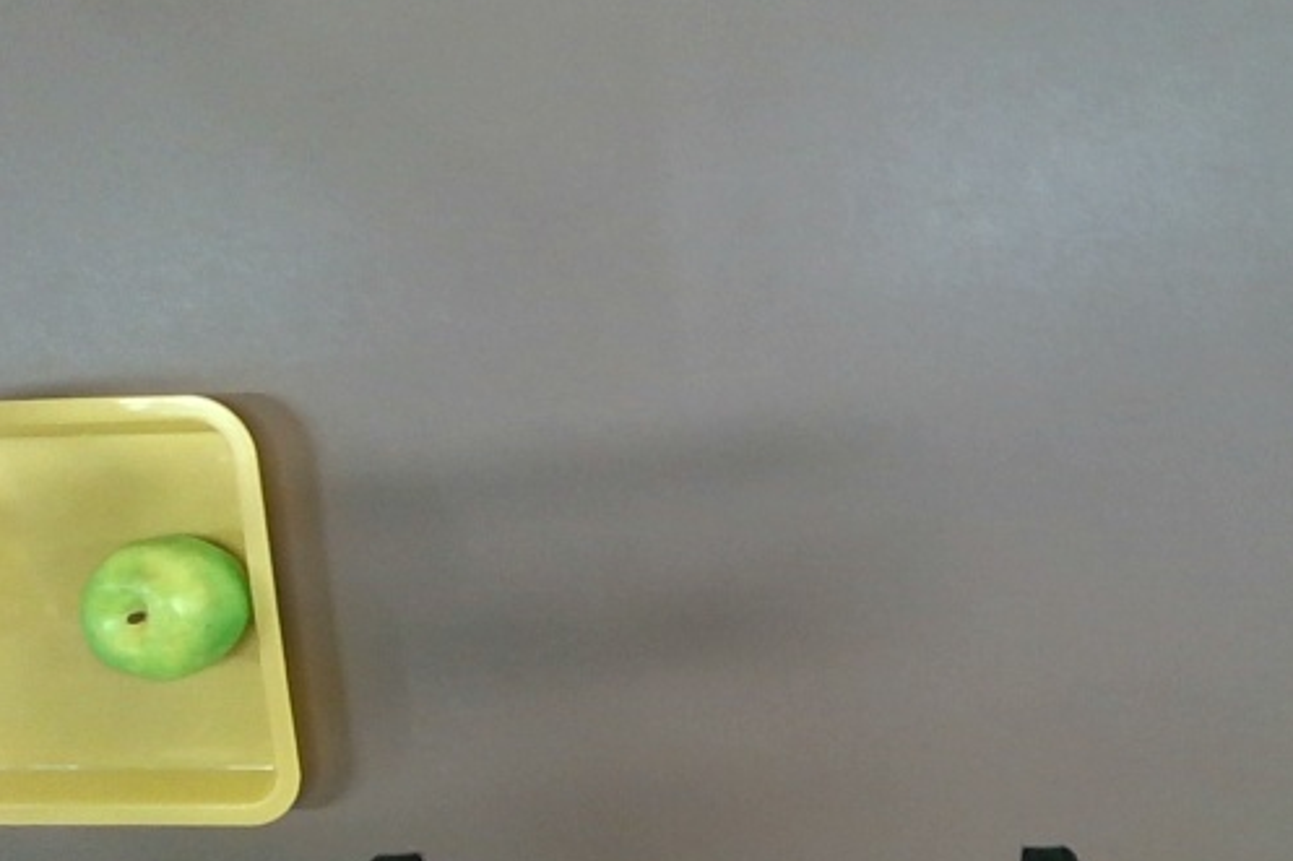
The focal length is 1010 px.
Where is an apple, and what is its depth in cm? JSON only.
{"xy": [167, 604], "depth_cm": 54.3}
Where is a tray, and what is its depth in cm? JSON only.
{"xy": [32, 773], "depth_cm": 64.0}
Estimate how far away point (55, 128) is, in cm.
56.5
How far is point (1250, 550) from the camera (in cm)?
55.9
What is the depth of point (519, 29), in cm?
53.5
